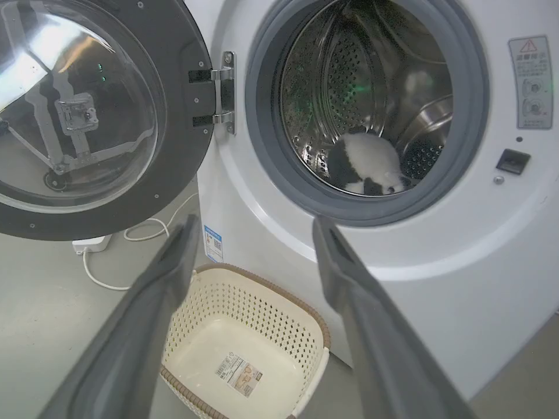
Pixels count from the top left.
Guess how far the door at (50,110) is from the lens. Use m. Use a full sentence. The door at (50,110) has a depth from the camera of 0.334 metres.
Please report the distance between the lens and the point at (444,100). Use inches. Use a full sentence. The point at (444,100) appears at a camera distance of 25.3 inches.
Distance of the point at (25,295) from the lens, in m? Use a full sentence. The point at (25,295) has a depth from the camera of 0.664 metres.
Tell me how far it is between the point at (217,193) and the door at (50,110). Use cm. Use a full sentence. The point at (217,193) and the door at (50,110) are 34.6 centimetres apart.
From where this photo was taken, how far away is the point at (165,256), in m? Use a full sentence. The distance between the lens and the point at (165,256) is 0.085 metres.
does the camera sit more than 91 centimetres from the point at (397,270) no
